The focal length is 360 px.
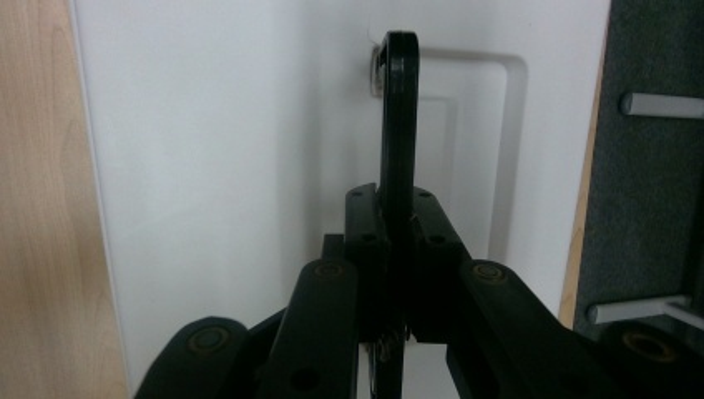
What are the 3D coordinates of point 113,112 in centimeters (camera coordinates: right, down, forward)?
(-16.6, -6.1, 25.1)

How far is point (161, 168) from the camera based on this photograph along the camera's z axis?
0.877 feet

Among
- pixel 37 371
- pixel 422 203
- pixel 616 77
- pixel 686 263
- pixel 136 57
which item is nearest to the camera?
pixel 422 203

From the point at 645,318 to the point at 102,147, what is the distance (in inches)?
68.93

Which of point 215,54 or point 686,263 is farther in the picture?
point 686,263

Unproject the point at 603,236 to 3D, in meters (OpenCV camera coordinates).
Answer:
(0.871, 0.131, 1.237)

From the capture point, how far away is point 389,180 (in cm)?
9.0

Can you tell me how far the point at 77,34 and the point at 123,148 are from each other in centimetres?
7.8

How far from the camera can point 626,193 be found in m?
1.230

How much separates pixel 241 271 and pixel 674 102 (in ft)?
4.932

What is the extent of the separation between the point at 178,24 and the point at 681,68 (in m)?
1.569

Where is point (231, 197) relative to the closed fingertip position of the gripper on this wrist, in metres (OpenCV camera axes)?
(-0.103, -0.008, 0.173)

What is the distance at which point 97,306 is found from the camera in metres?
0.273

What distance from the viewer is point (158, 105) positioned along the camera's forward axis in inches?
10.17

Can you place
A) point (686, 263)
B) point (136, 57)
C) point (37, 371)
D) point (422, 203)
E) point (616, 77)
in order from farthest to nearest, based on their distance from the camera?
point (686, 263), point (616, 77), point (37, 371), point (136, 57), point (422, 203)

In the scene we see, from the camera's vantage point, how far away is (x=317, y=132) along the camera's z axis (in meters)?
0.289

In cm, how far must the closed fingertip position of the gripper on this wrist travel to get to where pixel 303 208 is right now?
19.0

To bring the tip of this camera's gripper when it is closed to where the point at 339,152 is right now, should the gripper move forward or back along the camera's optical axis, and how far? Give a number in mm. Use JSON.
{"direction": "forward", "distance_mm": 180}

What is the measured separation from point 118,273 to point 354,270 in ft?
0.882

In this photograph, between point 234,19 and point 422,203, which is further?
point 234,19

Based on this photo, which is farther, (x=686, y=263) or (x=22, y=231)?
(x=686, y=263)

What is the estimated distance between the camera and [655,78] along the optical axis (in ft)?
3.841

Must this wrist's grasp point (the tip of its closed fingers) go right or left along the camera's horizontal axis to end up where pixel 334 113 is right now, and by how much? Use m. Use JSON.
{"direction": "left", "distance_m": 0.022}

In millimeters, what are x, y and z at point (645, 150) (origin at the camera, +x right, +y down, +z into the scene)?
(999, -165, 1218)

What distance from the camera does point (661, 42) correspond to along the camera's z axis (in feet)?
3.770

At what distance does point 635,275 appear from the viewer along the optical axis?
1318 millimetres
